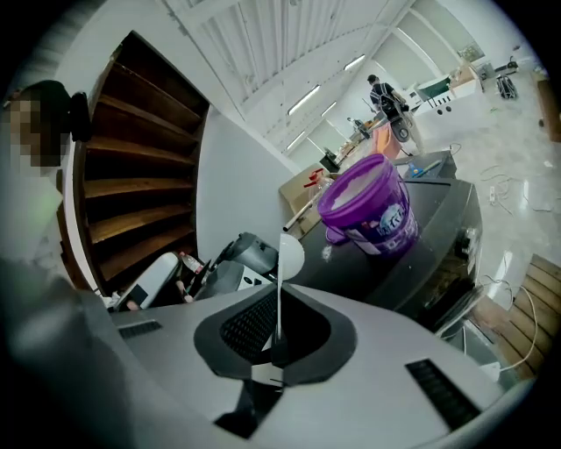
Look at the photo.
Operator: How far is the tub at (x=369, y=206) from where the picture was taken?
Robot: It's roughly 0.166 meters from the lens.
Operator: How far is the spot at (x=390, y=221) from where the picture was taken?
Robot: It's roughly 0.173 meters from the lens.
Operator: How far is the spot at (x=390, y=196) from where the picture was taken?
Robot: It's roughly 0.159 meters from the lens.
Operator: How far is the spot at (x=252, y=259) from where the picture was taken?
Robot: It's roughly 1.109 meters from the lens.
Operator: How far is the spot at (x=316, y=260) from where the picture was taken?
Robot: It's roughly 0.432 meters from the lens.
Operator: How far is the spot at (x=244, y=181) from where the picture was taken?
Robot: It's roughly 1.492 meters from the lens.
